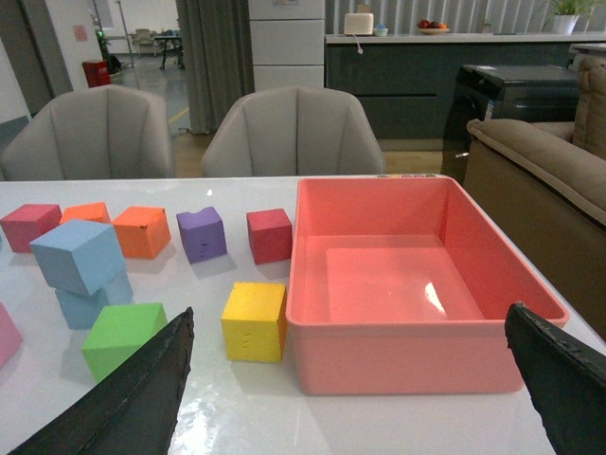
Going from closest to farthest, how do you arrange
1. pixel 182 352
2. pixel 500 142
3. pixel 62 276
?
1. pixel 182 352
2. pixel 62 276
3. pixel 500 142

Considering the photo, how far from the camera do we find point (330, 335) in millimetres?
329

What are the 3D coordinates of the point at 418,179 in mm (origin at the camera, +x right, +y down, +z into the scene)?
(184, -83, 599)

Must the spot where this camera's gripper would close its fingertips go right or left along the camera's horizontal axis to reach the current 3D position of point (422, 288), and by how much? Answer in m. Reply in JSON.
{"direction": "right", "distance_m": 0.159}

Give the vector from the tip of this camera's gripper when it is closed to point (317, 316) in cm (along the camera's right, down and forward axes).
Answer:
(1.0, 8.5, 38.3)

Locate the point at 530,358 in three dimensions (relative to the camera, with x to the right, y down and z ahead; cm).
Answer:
(5.4, 3.0, 8.9)

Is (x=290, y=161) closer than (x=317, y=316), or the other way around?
(x=317, y=316)

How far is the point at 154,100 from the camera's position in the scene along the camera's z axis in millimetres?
1037

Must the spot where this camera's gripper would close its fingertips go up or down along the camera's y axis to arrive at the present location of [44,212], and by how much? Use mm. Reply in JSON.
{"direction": "up", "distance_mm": 54}

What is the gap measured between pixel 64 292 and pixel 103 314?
7.7 cm

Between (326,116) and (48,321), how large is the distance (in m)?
0.813

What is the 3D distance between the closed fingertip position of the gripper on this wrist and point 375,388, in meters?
0.309

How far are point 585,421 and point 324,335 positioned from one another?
263 millimetres

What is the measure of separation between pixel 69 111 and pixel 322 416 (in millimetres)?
1086

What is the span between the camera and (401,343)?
334 mm

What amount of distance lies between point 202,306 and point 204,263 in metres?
0.100

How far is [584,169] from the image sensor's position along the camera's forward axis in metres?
1.110

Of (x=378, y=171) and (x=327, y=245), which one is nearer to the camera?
(x=327, y=245)

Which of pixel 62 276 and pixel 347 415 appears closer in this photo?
pixel 347 415

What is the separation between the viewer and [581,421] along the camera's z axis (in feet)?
0.248

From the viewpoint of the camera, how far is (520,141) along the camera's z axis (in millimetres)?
1404

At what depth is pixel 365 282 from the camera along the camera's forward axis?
0.539 m

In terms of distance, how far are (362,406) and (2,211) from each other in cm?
80.4

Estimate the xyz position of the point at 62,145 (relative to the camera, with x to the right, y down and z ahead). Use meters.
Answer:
(-0.686, -0.247, 1.065)

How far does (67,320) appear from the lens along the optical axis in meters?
0.455

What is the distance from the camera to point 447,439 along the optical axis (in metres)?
0.340

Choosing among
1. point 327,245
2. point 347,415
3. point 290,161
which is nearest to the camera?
point 347,415
